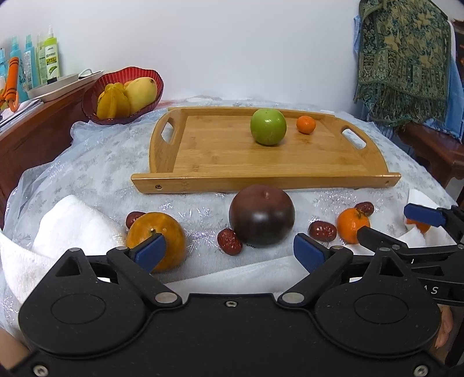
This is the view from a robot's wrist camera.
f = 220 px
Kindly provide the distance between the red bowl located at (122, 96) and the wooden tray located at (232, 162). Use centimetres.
30.0 centimetres.

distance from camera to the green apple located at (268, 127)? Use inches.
12.2 inches.

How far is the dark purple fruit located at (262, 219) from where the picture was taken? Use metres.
0.186 metres.

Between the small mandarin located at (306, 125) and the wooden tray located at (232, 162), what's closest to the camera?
The wooden tray.

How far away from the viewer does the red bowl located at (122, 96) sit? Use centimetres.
39.5 centimetres.

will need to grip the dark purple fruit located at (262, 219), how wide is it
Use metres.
0.063 metres.

